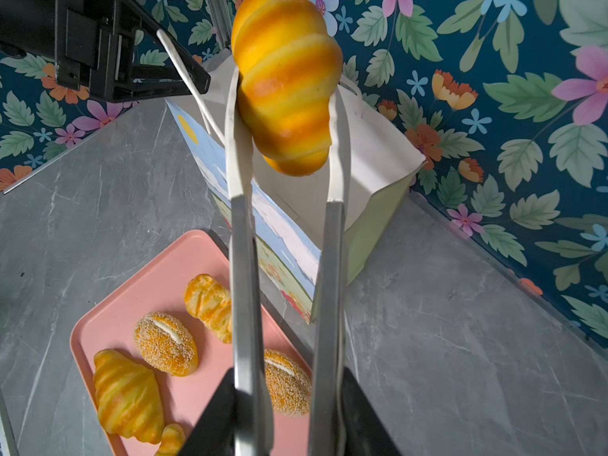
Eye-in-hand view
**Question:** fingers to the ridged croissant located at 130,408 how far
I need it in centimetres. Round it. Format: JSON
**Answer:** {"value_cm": 38}

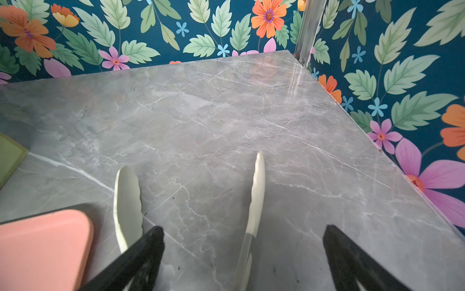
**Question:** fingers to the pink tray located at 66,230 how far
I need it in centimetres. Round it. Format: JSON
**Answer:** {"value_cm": 20}

